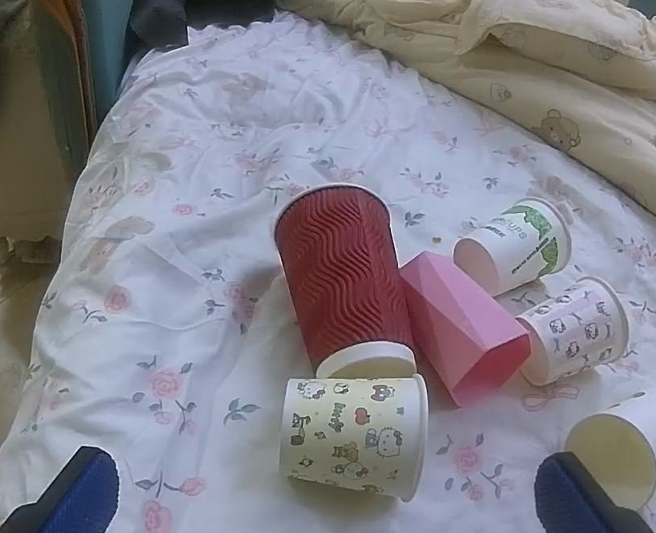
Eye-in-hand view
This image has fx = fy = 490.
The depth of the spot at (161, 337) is 11.6 inches.
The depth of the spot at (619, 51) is 20.9 inches.
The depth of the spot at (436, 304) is 12.1 inches.
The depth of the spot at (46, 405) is 9.5 inches.
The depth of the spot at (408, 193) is 18.5 inches.
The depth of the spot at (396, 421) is 8.9 inches.
